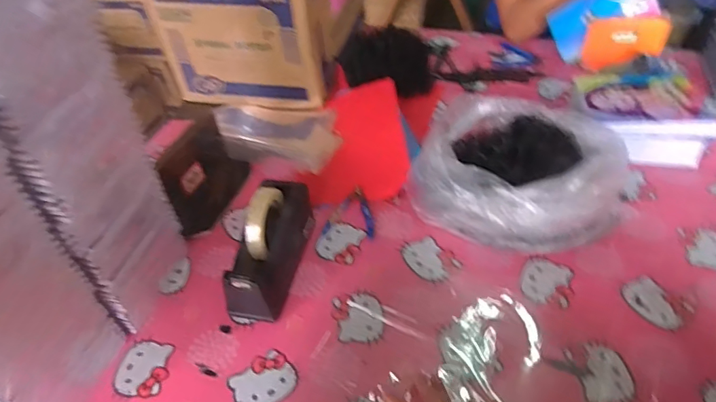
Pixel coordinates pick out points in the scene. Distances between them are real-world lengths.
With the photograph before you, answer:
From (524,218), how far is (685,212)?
12.71 inches

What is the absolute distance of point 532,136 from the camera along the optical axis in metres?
0.724

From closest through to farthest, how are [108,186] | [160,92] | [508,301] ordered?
[108,186] < [508,301] < [160,92]

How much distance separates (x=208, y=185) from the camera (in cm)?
90.7

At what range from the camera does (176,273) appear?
772 mm

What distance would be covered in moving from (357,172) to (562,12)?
23.25 inches

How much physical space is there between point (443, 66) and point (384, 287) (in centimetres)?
64.7

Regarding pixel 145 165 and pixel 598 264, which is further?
pixel 598 264

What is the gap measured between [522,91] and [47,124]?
0.909 m

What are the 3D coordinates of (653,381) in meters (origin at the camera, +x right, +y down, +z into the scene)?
(0.369, 0.225, 0.608)

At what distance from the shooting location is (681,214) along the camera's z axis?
31.31 inches

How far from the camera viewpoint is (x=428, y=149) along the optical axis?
75.8cm

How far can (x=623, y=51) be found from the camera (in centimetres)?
110.5

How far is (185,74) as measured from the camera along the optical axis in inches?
43.27

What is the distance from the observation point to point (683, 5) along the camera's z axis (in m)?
2.117

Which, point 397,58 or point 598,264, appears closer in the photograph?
point 598,264

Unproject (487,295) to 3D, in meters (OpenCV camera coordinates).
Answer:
(0.188, 0.137, 0.709)

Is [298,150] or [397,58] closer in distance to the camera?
[298,150]

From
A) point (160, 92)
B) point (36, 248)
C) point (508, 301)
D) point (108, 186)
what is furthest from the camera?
point (160, 92)

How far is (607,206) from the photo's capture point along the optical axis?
0.734 metres

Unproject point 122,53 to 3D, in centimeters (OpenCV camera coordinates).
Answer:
(-110.9, -69.3, 230.2)

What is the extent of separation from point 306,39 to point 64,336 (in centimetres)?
64.9
